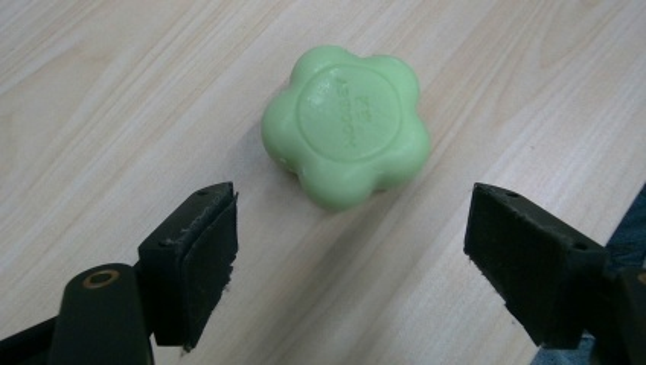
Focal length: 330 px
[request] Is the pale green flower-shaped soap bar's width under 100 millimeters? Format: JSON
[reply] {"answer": true}
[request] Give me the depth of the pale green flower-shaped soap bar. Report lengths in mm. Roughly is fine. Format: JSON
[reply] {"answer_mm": 118}
